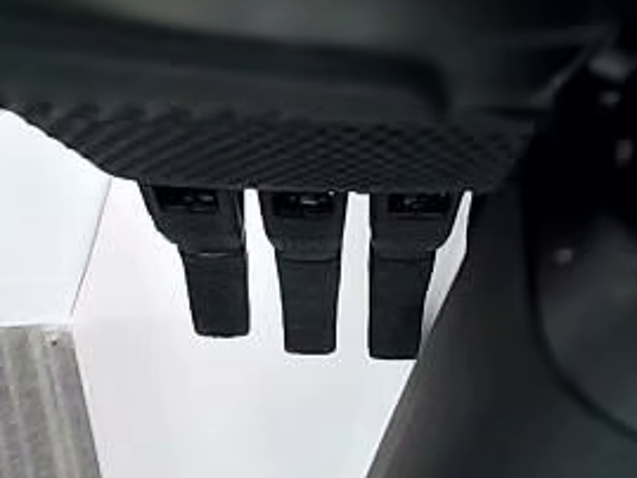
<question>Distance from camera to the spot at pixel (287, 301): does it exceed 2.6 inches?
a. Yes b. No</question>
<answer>a. Yes</answer>
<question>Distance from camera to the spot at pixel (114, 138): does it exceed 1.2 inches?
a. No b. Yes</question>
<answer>b. Yes</answer>
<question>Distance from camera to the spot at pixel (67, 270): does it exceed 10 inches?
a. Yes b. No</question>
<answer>a. Yes</answer>
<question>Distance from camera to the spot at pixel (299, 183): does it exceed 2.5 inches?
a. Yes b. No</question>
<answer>a. Yes</answer>
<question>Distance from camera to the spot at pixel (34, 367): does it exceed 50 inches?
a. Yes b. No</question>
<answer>b. No</answer>
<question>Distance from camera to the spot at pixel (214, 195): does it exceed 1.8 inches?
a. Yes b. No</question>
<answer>a. Yes</answer>
